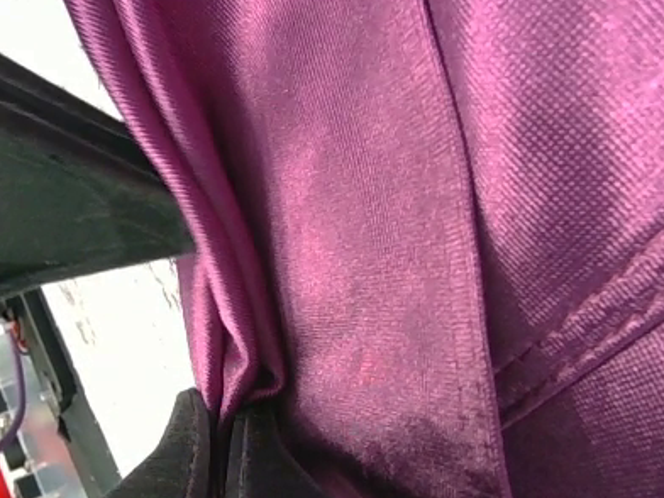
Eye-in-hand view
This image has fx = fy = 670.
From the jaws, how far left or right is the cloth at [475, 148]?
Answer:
0.030 m to the right
